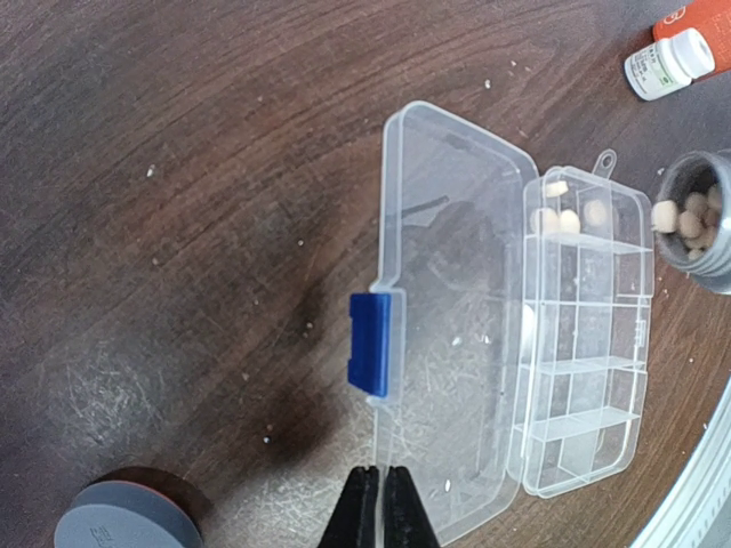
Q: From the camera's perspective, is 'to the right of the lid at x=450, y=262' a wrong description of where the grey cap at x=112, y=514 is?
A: yes
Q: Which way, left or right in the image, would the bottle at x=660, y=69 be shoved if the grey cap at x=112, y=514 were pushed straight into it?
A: right
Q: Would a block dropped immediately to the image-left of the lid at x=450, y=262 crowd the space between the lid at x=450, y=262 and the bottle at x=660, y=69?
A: no
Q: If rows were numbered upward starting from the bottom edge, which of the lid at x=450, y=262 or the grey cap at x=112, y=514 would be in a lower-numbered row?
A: the grey cap
